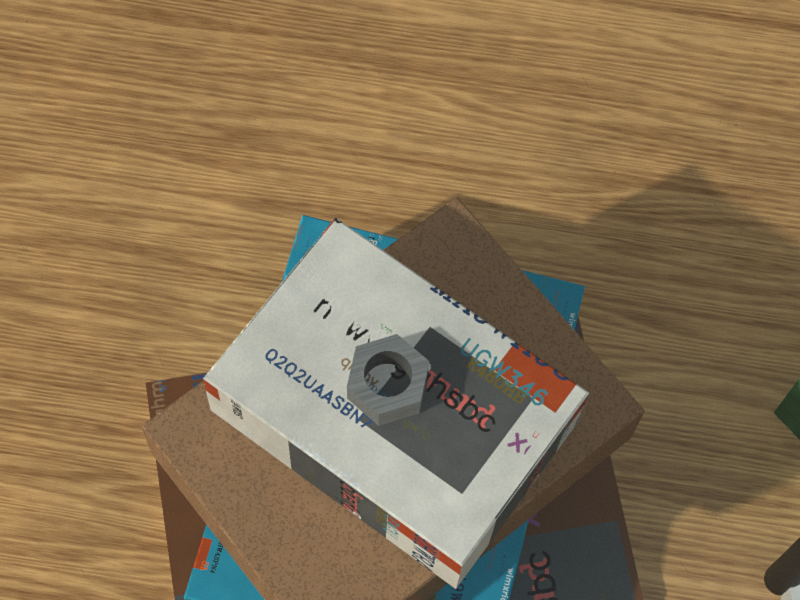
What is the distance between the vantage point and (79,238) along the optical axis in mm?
787

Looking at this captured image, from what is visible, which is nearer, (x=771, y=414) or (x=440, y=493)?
(x=440, y=493)

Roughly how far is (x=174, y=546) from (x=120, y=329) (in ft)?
0.339

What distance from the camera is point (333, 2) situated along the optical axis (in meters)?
0.833

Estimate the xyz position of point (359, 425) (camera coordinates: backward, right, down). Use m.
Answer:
(-0.610, -0.014, 0.043)

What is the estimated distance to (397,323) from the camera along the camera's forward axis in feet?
2.048

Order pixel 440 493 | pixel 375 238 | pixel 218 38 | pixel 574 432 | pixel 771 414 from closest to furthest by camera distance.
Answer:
pixel 440 493, pixel 574 432, pixel 375 238, pixel 771 414, pixel 218 38

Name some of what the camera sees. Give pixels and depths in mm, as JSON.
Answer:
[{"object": "box", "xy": [413, 461], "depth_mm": 606}]

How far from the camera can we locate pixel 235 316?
2.544 ft

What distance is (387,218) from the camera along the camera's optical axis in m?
0.794

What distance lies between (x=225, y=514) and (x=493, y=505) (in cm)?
10.1

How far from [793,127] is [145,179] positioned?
298mm

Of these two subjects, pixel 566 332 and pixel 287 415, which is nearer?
pixel 287 415

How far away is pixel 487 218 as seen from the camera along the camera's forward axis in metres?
0.795

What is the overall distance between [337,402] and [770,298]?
0.839 feet

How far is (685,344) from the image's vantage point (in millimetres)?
776

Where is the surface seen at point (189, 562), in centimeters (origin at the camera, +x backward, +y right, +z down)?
(-72.5, -8.6, 10.8)

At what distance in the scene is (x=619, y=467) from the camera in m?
0.755
